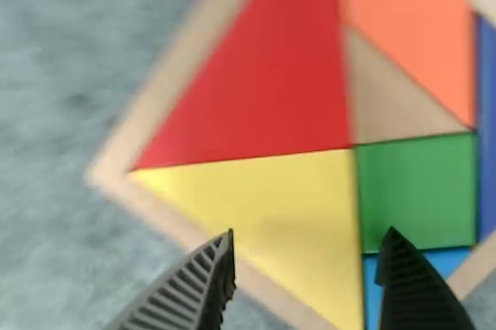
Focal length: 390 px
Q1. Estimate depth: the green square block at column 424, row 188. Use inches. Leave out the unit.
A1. 4.8

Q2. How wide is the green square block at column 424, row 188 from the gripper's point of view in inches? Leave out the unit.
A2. 1.4

